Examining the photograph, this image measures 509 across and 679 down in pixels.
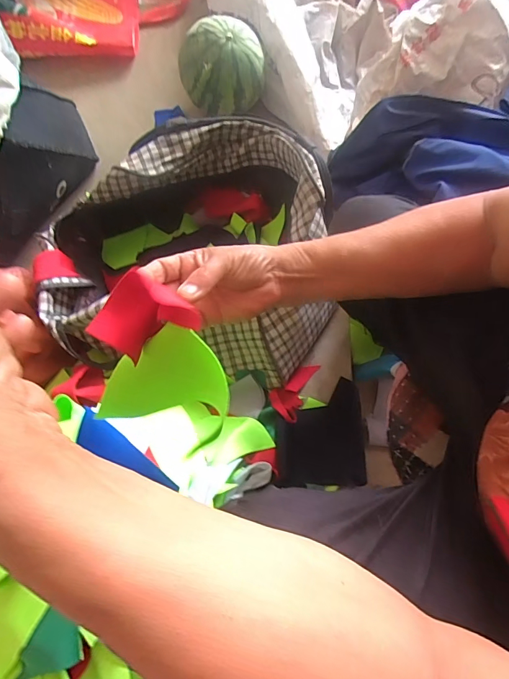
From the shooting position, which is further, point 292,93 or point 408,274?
point 292,93

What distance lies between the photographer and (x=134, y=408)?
38.1 centimetres

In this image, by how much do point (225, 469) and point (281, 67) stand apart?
2.592ft

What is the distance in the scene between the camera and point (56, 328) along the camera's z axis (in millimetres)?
546

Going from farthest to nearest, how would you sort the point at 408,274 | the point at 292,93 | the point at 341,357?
the point at 292,93 > the point at 341,357 > the point at 408,274

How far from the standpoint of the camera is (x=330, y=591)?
16.1 cm

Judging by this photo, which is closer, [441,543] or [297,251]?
[441,543]

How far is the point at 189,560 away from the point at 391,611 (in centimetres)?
9.4

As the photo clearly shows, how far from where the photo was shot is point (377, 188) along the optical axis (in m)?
0.69

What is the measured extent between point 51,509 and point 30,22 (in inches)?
44.74

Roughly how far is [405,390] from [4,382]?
453 millimetres

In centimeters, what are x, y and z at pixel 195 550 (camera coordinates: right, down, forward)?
(-2.2, 8.1, 15.0)

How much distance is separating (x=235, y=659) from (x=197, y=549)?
0.119 ft

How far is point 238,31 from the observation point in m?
0.73

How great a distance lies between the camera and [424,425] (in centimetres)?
47.5

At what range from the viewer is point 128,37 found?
0.91 m

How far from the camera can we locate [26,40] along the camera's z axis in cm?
88.1

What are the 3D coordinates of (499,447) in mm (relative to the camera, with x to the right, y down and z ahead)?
(193, 85, 308)

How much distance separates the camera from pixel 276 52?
787 millimetres

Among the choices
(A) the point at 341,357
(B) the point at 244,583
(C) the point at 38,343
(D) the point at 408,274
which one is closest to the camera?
(B) the point at 244,583

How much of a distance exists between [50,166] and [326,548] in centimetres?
71.8

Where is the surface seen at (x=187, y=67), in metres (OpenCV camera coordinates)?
(-0.127, -0.520, 0.747)
